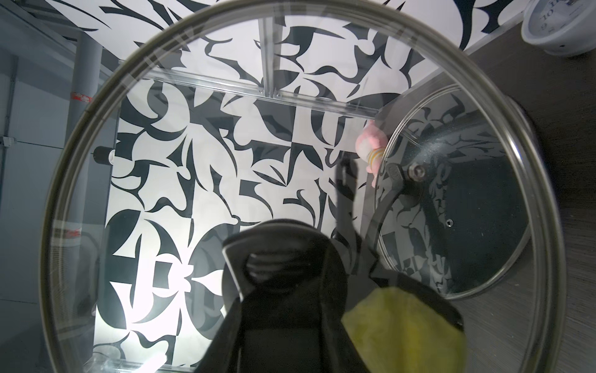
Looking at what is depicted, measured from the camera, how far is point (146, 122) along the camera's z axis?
30.20 inches

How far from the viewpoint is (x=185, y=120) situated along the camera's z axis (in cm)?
77.9

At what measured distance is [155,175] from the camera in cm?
76.7

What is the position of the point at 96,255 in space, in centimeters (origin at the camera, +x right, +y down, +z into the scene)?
(-67.8, 22.1, 73.9)

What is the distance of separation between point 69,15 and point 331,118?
2.574ft

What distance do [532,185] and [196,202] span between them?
819 mm

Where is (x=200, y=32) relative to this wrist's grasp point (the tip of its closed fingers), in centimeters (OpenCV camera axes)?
(-5.4, -13.4, 2.5)

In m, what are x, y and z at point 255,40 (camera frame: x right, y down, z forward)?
(-0.079, -0.347, 0.526)

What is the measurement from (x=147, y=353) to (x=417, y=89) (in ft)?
3.87

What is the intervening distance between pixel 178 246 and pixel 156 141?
1.216 feet

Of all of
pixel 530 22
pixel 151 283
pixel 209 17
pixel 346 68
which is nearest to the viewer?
pixel 209 17

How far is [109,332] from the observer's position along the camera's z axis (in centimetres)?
74.1

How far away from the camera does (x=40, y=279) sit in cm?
10.2

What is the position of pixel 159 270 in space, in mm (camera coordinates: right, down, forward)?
(-467, 281, 761)

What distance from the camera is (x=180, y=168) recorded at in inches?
30.57

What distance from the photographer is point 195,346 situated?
0.78 meters

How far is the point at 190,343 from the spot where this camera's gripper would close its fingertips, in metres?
0.91

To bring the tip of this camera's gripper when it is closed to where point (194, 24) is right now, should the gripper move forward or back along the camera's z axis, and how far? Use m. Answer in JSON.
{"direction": "forward", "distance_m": 0.021}

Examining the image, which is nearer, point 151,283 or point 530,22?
point 530,22

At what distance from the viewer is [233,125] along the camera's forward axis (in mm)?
791

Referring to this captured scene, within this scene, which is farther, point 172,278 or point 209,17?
point 172,278

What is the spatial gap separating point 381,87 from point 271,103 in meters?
0.39

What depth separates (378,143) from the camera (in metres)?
0.58

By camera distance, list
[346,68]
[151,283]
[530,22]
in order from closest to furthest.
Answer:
1. [530,22]
2. [346,68]
3. [151,283]

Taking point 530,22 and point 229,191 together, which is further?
point 229,191

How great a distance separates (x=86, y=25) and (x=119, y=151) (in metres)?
0.36

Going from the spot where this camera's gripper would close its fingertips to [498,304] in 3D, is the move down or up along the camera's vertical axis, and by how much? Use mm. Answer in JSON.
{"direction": "down", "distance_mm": 104}
